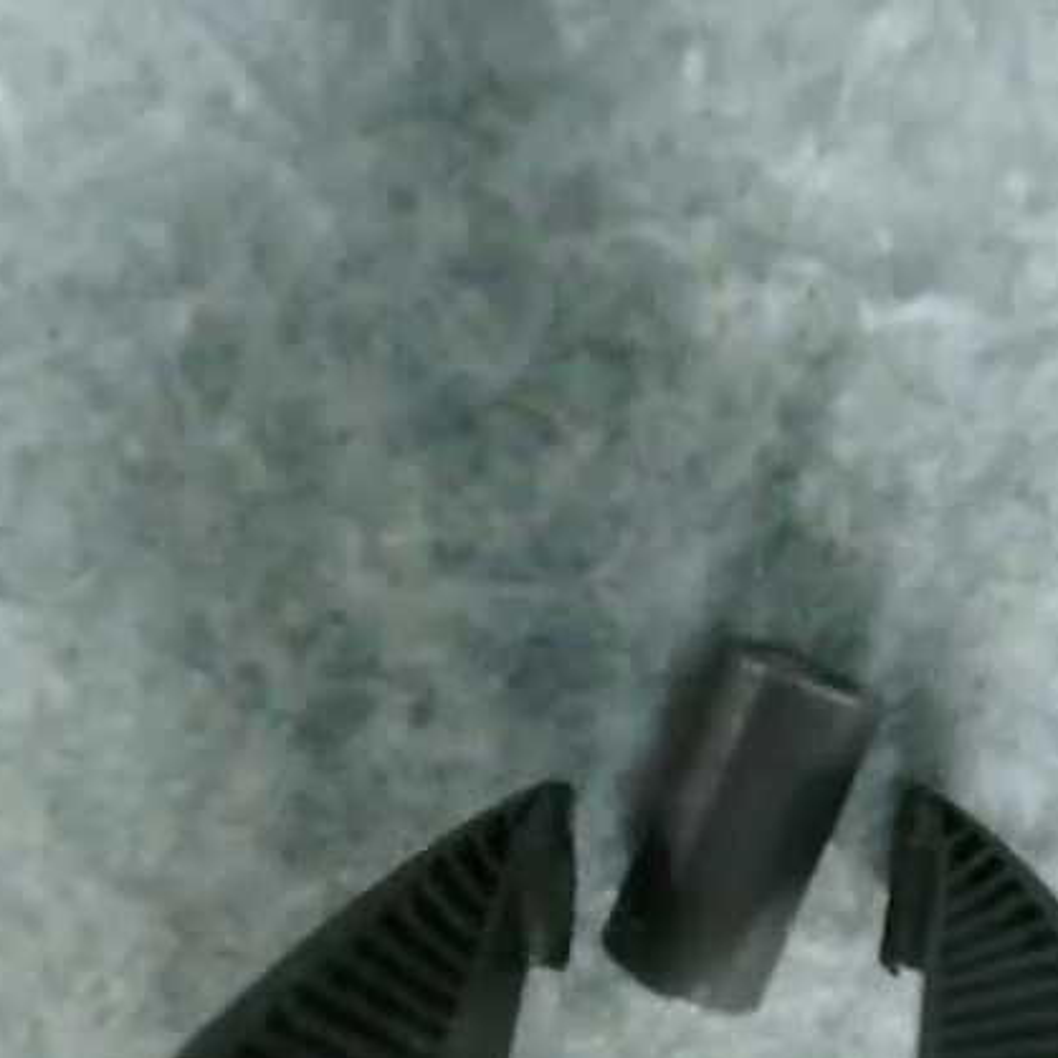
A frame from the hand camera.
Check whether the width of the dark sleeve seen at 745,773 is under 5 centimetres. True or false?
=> True
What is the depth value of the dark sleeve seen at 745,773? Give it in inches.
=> 4.5 inches
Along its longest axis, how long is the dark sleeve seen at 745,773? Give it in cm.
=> 3.8 centimetres
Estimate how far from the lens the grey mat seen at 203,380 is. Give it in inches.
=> 5.1 inches
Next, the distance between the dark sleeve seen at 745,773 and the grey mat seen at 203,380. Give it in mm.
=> 75 millimetres
